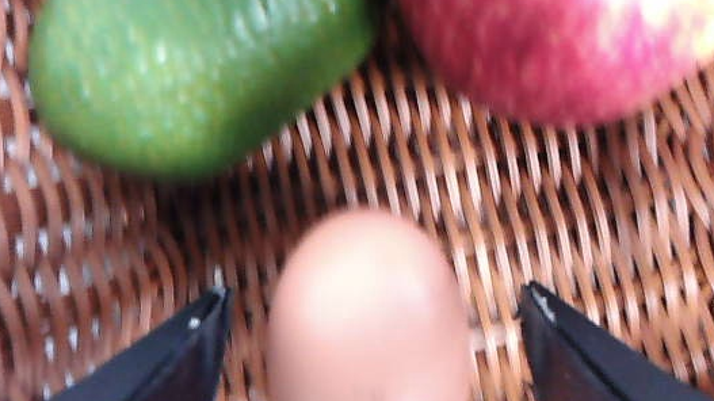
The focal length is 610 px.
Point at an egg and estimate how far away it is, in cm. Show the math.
Position in the image: (369, 358)
Edge pixels: (267, 345), (469, 345)
Span in pixels = 469 − 267 = 202 px
Physical span ≈ 4.2 cm
Distance = focal length × physical span ÷ span in pixels = 610 × 4.2 ÷ 202 = 12.7 cm
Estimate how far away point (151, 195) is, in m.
0.153
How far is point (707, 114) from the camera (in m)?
0.146
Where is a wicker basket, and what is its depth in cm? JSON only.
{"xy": [657, 217], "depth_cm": 15.5}
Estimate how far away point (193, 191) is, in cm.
15.8
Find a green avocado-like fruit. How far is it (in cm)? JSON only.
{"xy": [224, 3], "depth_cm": 10.8}
